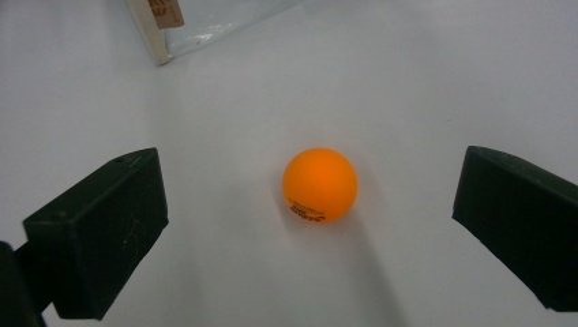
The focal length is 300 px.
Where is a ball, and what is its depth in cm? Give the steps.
Position in the image: (321, 184)
Endpoints: (282, 184), (356, 184)
Apparent size = 356 - 282 = 74 px
True size: about 3.7 cm
Distance from the camera = focal length * true size / apparent size = 300 * 3.7 / 74 = 15.0 cm
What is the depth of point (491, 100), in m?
0.193
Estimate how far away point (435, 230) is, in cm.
16.6
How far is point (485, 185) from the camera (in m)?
0.079
